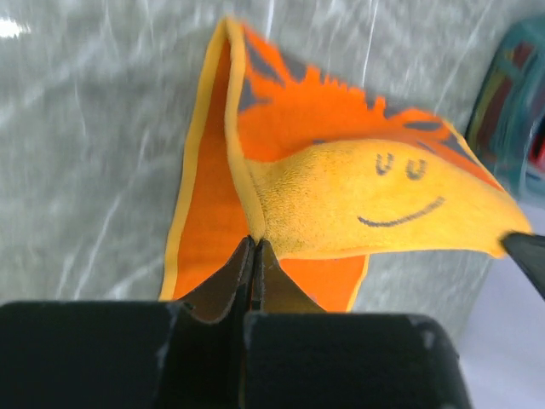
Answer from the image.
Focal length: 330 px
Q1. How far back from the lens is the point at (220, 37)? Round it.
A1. About 22 centimeters

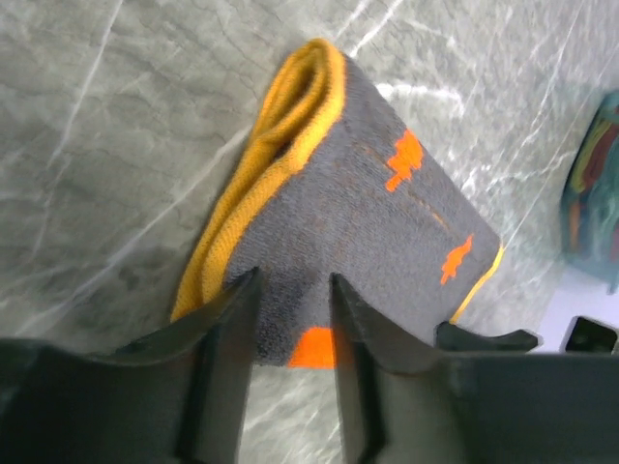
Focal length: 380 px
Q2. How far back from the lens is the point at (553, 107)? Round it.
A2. About 37 centimeters

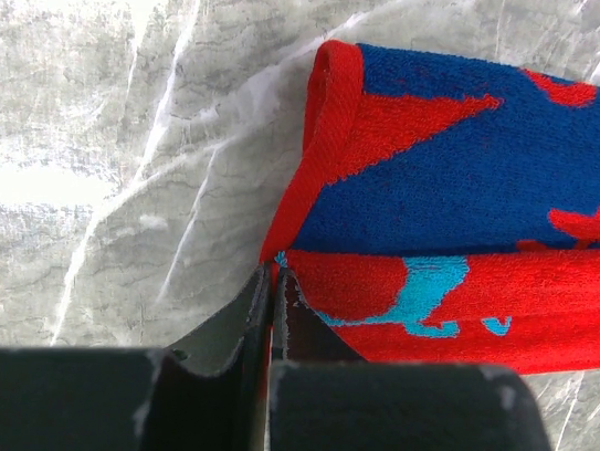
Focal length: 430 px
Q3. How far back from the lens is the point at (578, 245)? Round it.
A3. About 18 centimeters

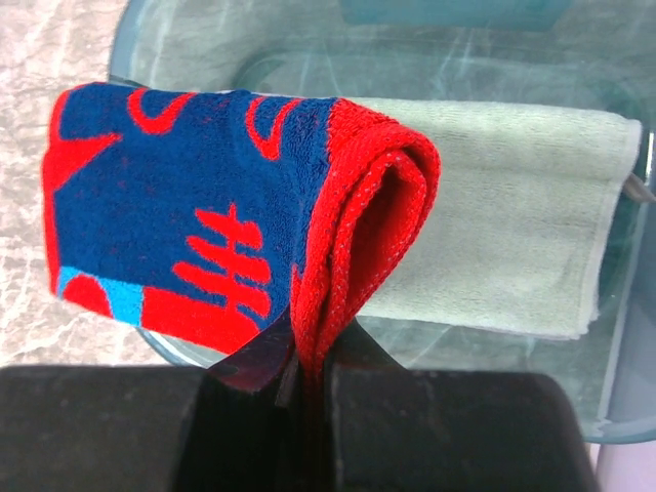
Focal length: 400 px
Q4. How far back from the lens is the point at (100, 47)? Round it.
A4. About 30 centimeters

